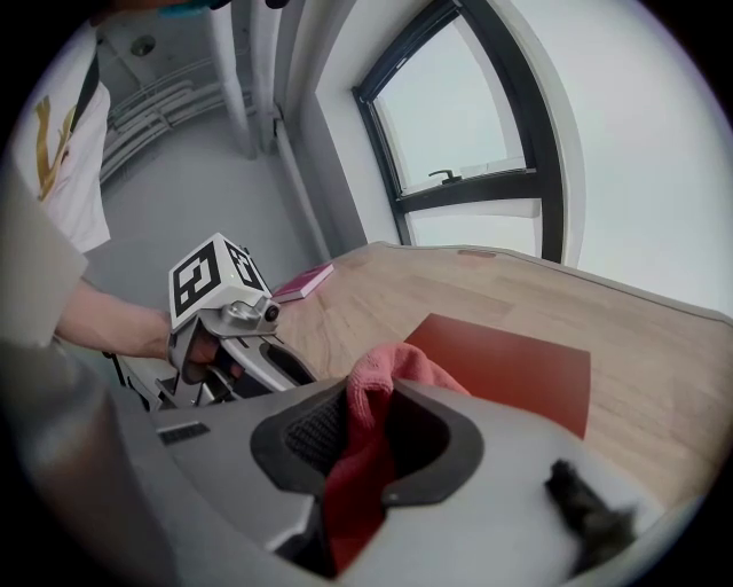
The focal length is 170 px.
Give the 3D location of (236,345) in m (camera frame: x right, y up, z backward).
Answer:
(-0.097, -0.039, -0.106)

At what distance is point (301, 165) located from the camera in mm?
1352

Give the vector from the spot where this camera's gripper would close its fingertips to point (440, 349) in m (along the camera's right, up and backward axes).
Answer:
(0.076, -0.001, -0.049)

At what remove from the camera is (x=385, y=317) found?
0.967 feet

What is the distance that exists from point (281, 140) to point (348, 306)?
5.841 ft

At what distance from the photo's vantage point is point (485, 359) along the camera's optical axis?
126 mm

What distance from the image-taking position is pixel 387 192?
1071 mm

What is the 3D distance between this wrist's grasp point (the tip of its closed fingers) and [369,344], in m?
0.14

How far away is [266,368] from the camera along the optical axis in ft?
0.36

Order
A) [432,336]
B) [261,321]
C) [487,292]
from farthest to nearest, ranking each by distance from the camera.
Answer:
1. [487,292]
2. [432,336]
3. [261,321]

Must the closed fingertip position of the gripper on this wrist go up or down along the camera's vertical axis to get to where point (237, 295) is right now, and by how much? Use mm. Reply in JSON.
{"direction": "up", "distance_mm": 51}

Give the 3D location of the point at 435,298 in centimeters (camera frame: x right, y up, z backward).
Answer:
(11.8, -1.0, -29.2)

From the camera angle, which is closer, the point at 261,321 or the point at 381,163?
the point at 261,321

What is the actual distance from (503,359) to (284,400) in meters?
0.16

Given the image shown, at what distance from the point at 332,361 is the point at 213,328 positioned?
17.0 cm

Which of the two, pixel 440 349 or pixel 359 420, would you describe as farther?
pixel 440 349

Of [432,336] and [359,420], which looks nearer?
[359,420]

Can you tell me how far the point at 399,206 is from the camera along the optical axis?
3.658ft

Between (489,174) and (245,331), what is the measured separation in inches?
35.08

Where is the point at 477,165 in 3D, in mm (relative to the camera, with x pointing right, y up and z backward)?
(490, 576, -601)

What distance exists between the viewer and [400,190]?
105.6cm

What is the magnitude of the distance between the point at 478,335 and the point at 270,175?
7.541ft

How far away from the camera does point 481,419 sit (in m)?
0.05

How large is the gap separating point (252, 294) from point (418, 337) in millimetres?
170

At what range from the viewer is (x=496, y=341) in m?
0.14

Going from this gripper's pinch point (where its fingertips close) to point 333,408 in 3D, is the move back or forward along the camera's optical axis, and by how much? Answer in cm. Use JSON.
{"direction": "back", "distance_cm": 3.1}

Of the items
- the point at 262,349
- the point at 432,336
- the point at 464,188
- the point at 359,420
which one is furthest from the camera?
the point at 464,188
